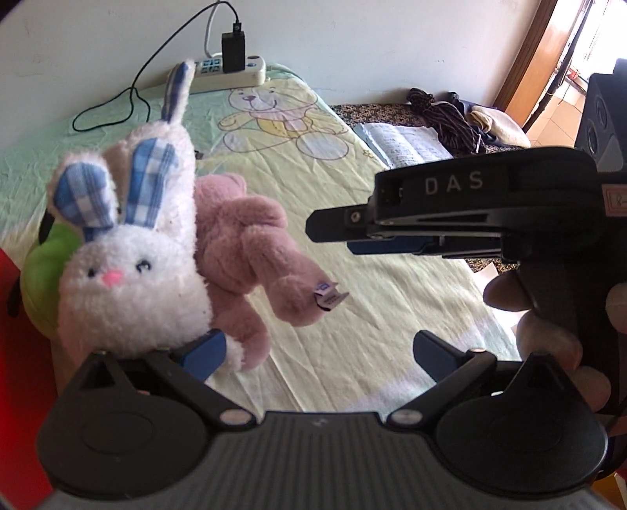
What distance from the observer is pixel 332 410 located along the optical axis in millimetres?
181

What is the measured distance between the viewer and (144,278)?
96 mm

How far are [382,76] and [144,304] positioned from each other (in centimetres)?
77.0

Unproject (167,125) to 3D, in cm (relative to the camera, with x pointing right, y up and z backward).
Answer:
(-9.6, 8.4, -14.8)

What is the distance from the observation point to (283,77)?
0.44 meters

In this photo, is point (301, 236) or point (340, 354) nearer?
point (340, 354)

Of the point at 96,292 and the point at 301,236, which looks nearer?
the point at 96,292

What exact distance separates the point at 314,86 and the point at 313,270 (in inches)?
23.42

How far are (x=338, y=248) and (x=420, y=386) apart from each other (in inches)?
5.35

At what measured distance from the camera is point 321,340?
0.21 m

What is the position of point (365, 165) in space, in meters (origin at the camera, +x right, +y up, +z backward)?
(0.051, 0.113, -0.333)

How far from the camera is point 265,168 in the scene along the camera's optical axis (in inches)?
11.94

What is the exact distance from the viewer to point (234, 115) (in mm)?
359

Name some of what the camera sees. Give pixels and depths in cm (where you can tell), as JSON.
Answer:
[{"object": "green toy", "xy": [47, 267]}, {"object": "white plush rabbit", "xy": [133, 275], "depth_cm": 9.3}, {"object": "pink plush toy", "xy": [243, 243], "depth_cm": 17.2}, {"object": "yellow-green blanket", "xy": [372, 334], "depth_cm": 21.8}, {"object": "power strip", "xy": [236, 80], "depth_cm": 39.4}]

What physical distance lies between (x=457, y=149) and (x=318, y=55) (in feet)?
1.29

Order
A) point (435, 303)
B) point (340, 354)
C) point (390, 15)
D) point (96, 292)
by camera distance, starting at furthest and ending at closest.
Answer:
point (390, 15), point (435, 303), point (340, 354), point (96, 292)

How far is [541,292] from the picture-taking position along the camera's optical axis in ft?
0.32

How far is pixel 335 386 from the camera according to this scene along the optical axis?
19.1cm
